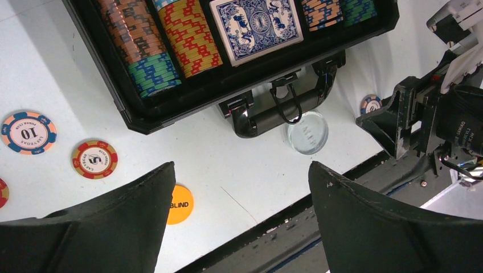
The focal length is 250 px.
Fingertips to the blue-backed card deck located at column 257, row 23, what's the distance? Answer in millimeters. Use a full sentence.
Measured at the fingertips, my distance to the blue-backed card deck located at column 257, row 23 is 172 mm.
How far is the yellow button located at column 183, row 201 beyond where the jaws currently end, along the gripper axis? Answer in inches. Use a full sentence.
The forward offset of the yellow button located at column 183, row 201 from the gripper's fingertips along the gripper's pointing direction is 1.7 in.
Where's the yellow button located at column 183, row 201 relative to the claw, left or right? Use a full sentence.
The yellow button located at column 183, row 201 is positioned to the gripper's left.
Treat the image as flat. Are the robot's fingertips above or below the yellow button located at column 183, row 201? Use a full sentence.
The robot's fingertips appear above the yellow button located at column 183, row 201 in the image.
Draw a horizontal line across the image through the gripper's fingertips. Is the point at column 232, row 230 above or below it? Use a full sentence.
In the image, the point at column 232, row 230 is below the gripper's fingertips.
